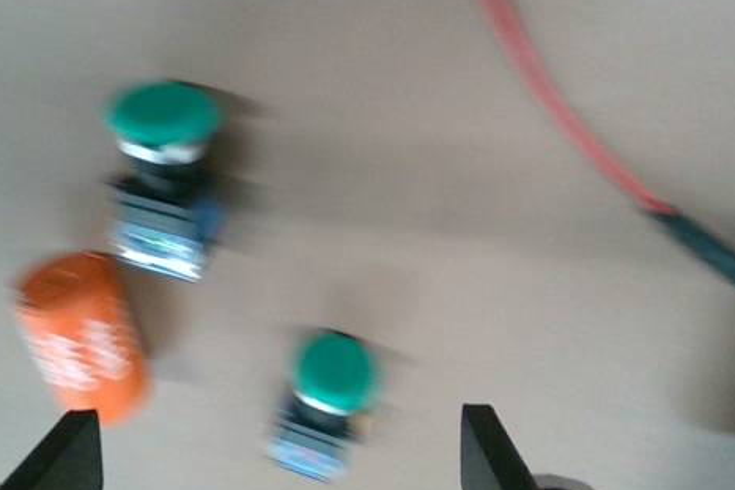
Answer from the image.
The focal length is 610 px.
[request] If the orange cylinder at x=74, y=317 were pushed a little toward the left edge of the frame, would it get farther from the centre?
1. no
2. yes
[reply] 2
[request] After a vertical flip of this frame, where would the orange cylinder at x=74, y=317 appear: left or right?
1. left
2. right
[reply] 1
